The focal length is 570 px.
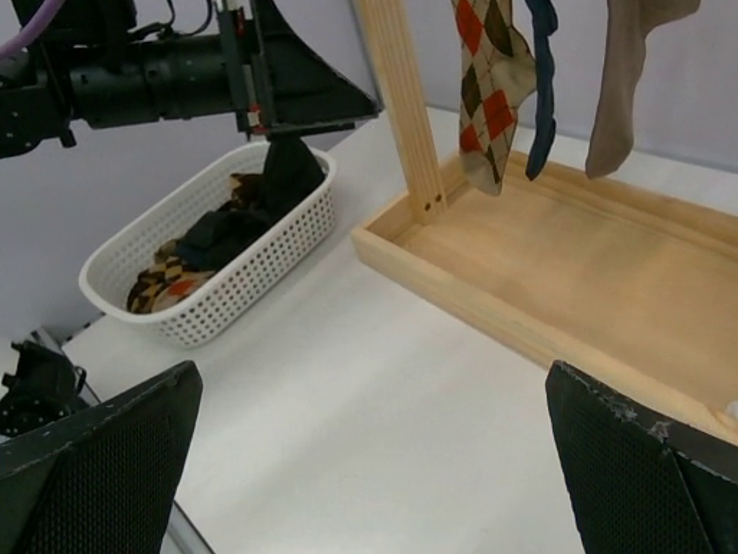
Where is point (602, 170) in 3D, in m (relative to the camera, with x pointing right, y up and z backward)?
(0.231, 0.106, -0.554)

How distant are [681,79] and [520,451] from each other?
0.509 m

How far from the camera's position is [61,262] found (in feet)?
2.743

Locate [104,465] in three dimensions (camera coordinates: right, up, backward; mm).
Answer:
(-46, -32, -97)

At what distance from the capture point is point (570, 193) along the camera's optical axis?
2.292 ft

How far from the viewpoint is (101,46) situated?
0.380m

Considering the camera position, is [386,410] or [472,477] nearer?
[472,477]

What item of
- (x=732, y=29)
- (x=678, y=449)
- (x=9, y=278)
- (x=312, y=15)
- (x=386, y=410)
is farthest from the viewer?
(x=312, y=15)

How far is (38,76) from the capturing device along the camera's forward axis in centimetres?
38.3

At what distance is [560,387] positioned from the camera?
0.450ft

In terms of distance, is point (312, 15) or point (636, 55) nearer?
point (636, 55)

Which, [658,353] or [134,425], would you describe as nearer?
[134,425]

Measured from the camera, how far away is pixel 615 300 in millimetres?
580

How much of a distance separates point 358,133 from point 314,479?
2.155 ft

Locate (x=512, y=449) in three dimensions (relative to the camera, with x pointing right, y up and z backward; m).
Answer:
(0.129, -0.155, -0.496)

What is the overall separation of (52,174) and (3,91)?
0.452m

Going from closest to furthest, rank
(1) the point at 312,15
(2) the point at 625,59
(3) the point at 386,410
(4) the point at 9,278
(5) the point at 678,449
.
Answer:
(5) the point at 678,449, (2) the point at 625,59, (3) the point at 386,410, (4) the point at 9,278, (1) the point at 312,15

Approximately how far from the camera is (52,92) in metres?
0.387

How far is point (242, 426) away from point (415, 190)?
35.4cm

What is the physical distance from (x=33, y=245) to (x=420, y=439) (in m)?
0.622

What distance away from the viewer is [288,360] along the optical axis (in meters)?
0.654

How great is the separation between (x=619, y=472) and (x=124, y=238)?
809 mm

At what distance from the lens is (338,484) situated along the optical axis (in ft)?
1.705
